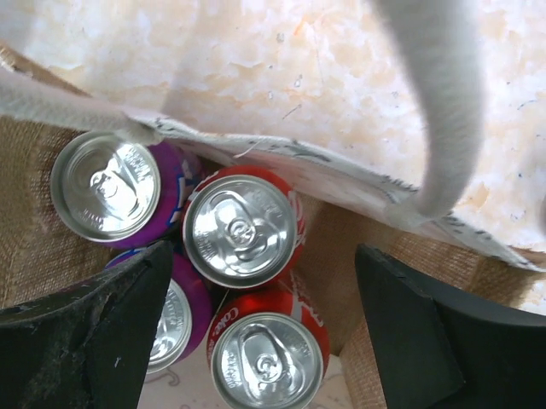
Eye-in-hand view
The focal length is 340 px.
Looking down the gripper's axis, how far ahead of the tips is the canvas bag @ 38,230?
0.9 centimeters ahead.
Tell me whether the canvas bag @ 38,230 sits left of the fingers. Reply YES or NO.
YES.
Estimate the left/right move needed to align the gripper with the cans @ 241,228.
1.1 centimeters left, more or less.
